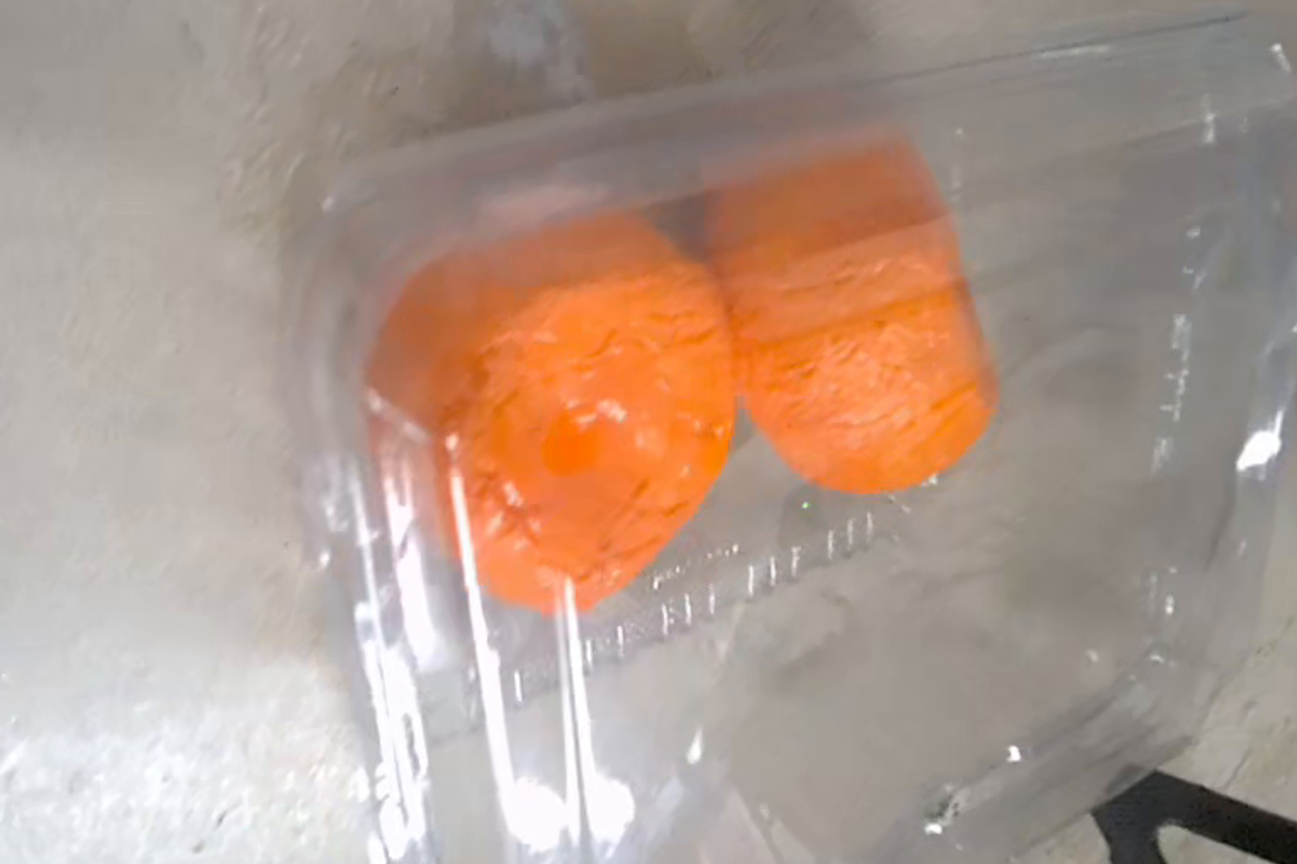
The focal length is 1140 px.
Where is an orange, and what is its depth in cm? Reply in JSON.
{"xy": [552, 345], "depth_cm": 16.1}
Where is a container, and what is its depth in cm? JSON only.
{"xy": [732, 713], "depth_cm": 26.1}
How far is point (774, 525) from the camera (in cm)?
24.7
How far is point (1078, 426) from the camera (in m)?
0.30
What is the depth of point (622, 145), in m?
0.19
